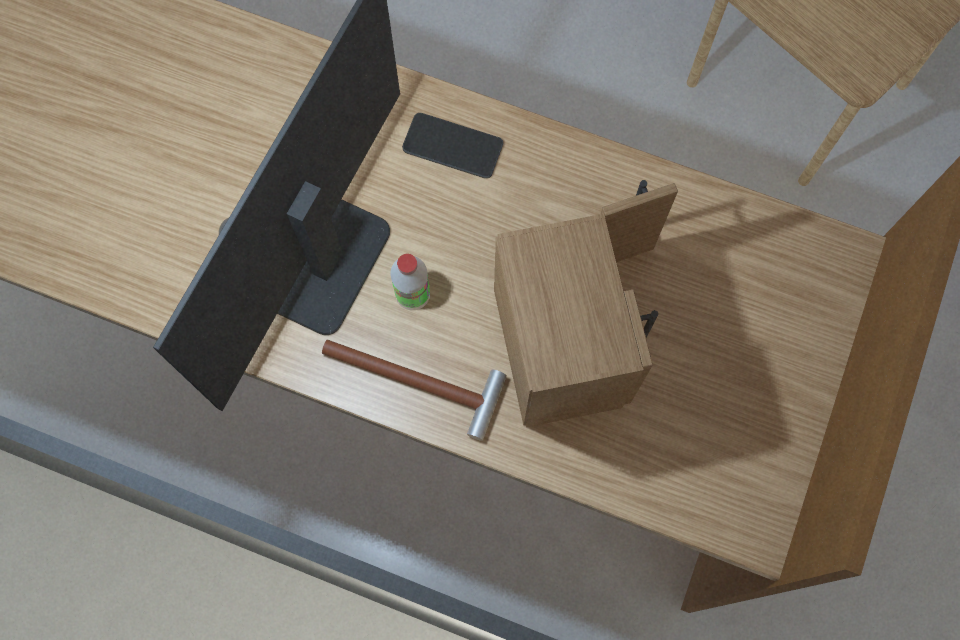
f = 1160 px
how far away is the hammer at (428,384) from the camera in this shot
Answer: 1.83 m
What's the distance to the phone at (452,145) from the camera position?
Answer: 1.96 m
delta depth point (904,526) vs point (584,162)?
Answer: 0.71 m
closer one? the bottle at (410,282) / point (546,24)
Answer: the bottle at (410,282)
